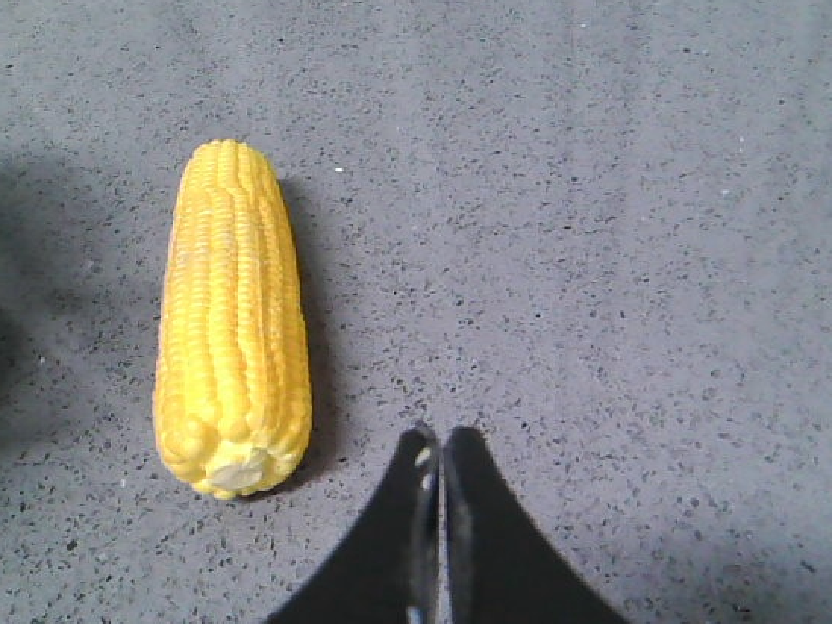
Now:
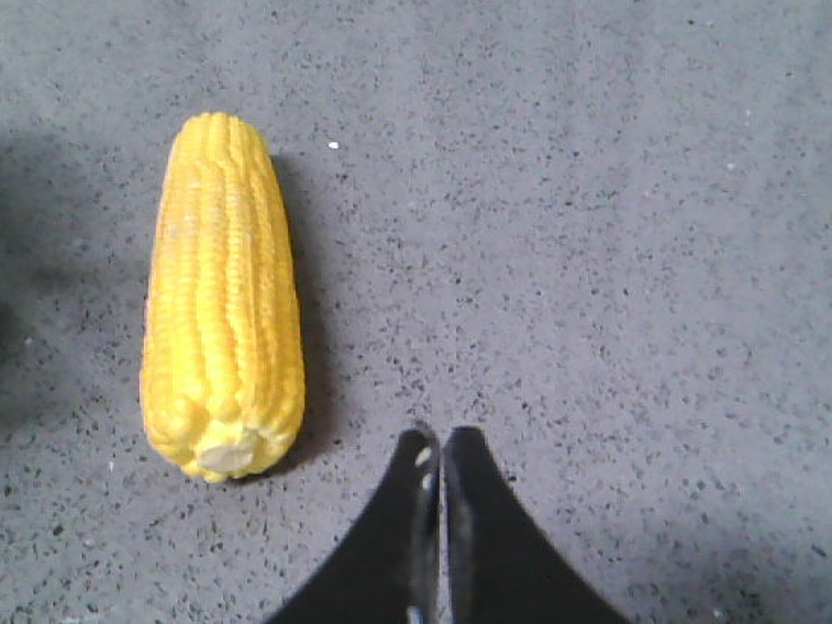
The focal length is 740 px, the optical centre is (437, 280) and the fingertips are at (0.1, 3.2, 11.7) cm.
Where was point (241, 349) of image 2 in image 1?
[251, 371]
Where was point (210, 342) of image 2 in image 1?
[221, 365]
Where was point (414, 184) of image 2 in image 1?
[417, 208]
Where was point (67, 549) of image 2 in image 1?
[80, 563]
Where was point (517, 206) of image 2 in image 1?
[517, 230]
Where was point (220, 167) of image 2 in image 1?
[230, 194]
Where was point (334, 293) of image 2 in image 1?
[339, 314]
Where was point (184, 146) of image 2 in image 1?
[194, 173]
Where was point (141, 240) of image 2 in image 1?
[152, 262]
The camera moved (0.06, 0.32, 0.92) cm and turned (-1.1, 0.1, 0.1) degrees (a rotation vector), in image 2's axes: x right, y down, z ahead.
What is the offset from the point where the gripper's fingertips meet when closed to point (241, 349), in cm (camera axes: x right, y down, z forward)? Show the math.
Match in image 1: (251, 371)
Lens distortion: small
With the camera's turn undone = (251, 371) rotated by (1.1, -0.1, -0.1) degrees = (250, 357)
Parallax in x = 250 - 241 = 9 px, too small to triangulate
Estimated depth ≈ 22.7 cm
Right of the camera = (x - centre x) × depth / focal length = (241 - 437) × 22.7 / 740 = -6.0 cm
Down from the camera = (y - centre y) × depth / focal length = (349 - 280) × 22.7 / 740 = 2.1 cm
From the fingertips = (right, down, depth) - fingertips = (-6.0, 2.1, 22.7) - (0.1, 3.2, 11.7) = (-6.1, -1.1, 11.0) cm
Between the fingers? no
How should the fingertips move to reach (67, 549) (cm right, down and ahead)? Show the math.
Match in image 1: (80, 563)
Lens distortion: small, but the point shifts too little to triangulate reliably
Estimated depth ≈ 24.1 cm
Right of the camera ≈ -11.9 cm
Down from the camera ≈ 8.6 cm
From the fingertips = (right, down, depth) - fingertips = (-11.9, 8.6, 24.1) - (0.1, 3.2, 11.7) = (-12.0, 5.4, 12.4) cm
Between the fingers? no
